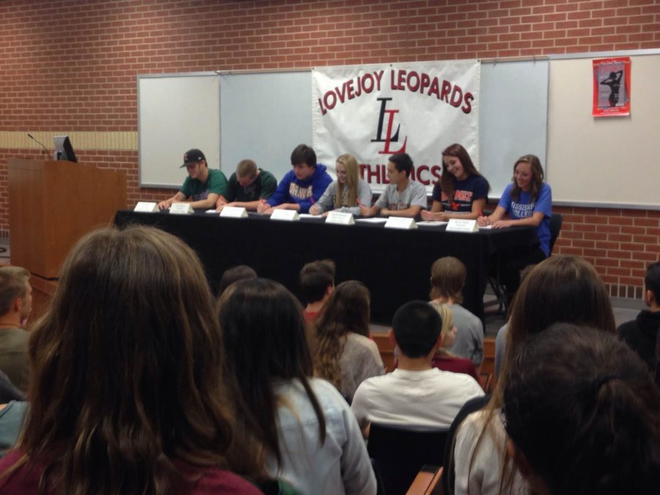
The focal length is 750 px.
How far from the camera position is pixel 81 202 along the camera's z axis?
20.7ft

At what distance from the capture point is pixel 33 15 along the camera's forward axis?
8.95m

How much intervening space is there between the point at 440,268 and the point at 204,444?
293 centimetres

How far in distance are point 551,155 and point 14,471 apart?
5.91m

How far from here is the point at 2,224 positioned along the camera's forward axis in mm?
9484

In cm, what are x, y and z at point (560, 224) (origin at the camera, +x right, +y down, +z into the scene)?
(169, -17, 550)

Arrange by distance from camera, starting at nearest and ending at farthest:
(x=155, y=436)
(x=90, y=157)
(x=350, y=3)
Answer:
(x=155, y=436)
(x=350, y=3)
(x=90, y=157)

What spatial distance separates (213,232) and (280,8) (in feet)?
9.39

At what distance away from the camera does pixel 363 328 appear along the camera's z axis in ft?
9.57

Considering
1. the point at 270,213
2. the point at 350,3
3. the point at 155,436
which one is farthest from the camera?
the point at 350,3

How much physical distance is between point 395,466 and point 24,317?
146cm

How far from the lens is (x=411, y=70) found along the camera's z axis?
6789 mm

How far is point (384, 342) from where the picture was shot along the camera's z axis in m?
4.23

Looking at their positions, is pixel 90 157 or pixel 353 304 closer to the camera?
pixel 353 304

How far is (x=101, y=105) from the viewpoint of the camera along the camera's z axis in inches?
337

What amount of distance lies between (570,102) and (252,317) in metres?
5.24

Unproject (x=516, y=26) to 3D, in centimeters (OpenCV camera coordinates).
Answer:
(158, -187, 637)

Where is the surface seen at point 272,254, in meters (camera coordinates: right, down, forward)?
(-0.42, 0.05, 5.51)

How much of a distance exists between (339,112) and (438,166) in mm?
1109

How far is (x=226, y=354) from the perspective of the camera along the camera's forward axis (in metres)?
1.48

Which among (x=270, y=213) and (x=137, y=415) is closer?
(x=137, y=415)

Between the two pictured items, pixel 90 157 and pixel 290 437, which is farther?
pixel 90 157

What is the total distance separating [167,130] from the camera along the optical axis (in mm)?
8102
